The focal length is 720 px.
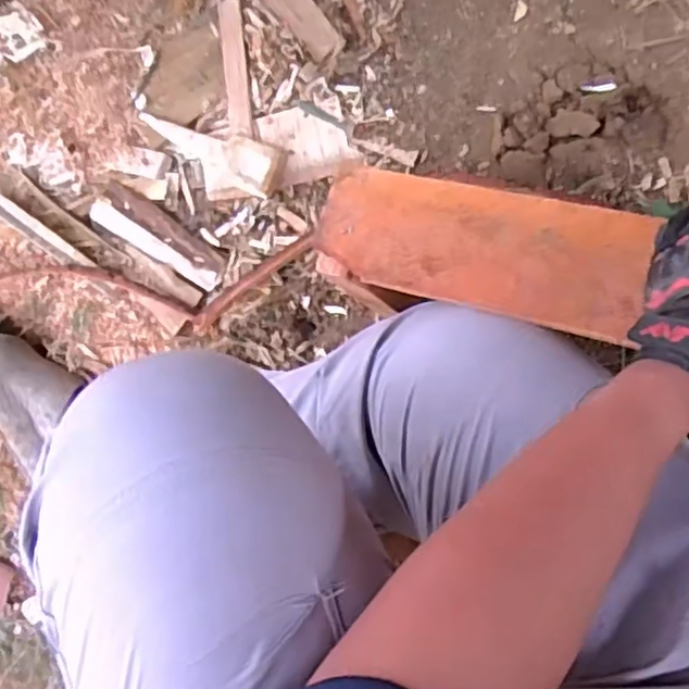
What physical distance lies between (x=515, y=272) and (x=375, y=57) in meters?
0.355

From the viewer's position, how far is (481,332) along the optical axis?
1.671 feet

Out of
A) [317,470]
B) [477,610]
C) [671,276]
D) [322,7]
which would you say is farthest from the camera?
[322,7]

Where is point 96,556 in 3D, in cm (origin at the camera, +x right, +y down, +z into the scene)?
(-11.3, 9.7, 32.8)

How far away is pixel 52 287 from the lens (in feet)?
2.723

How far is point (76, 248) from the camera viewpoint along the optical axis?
799mm

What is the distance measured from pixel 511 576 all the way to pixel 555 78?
21.16 inches

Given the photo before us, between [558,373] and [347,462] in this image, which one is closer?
[558,373]

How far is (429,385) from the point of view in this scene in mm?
520

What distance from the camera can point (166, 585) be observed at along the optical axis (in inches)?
12.47

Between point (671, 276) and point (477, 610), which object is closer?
point (477, 610)

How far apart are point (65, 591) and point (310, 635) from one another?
11.7 cm

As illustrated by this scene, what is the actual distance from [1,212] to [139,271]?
0.155 meters

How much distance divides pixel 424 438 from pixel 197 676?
0.254 meters

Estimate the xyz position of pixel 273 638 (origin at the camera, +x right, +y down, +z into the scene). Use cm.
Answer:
(-3.2, 13.2, 32.1)

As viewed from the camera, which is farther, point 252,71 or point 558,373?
point 252,71

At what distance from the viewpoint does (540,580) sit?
1.082 ft

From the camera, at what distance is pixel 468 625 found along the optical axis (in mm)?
306

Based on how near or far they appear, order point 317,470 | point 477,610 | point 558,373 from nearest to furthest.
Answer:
point 477,610 < point 317,470 < point 558,373

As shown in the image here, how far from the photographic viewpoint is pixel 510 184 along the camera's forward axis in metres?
0.695

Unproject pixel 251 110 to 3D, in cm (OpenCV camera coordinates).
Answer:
(-9.8, -24.8, 77.5)

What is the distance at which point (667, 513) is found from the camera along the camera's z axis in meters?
0.430

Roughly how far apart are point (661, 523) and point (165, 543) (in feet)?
0.965
